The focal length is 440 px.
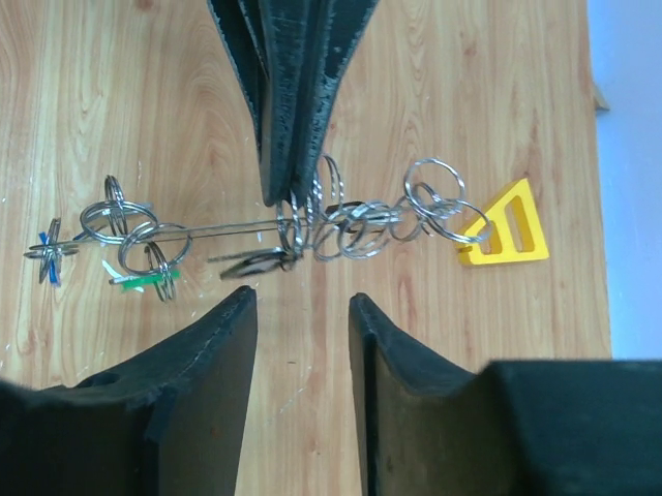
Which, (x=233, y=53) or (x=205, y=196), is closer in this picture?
(x=233, y=53)

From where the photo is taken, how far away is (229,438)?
0.113 m

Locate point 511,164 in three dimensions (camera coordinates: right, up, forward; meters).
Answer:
(0.212, 0.098, 0.526)

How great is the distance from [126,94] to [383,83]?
9.47 inches

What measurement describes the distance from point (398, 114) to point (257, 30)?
1.135 feet

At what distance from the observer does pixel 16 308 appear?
27.2 cm

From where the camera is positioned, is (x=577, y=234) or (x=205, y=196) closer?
(x=205, y=196)

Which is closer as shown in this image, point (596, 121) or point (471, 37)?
point (471, 37)

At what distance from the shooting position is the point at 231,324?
11.6 centimetres

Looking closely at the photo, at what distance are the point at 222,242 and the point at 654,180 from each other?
557mm

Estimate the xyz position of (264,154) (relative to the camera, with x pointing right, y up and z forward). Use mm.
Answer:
(-20, 28, 131)

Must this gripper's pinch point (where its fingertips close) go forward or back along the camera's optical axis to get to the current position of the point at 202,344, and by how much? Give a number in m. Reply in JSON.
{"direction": "back", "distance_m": 0.051}

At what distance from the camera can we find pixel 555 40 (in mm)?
596

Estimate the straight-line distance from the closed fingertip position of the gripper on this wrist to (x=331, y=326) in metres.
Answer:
0.240

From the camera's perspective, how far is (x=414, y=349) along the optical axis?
9.4 cm

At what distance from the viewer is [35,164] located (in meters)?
0.284

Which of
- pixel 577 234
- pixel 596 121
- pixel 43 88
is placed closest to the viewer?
pixel 43 88

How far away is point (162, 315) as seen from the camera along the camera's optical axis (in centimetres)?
31.5

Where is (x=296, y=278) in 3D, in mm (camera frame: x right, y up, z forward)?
(-29, -25, 371)

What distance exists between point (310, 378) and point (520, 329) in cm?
26.8

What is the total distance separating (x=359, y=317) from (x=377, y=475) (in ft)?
0.131

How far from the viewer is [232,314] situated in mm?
122

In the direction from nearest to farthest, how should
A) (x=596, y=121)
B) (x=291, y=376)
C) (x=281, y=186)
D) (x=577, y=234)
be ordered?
(x=281, y=186) → (x=291, y=376) → (x=577, y=234) → (x=596, y=121)

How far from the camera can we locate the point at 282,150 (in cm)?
12.0

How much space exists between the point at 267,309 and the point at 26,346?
164mm

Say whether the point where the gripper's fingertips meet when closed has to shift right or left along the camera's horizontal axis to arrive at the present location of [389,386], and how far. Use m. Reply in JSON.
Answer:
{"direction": "right", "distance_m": 0.020}

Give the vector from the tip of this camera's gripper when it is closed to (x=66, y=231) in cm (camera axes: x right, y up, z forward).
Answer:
(-16.7, 2.8, 14.1)
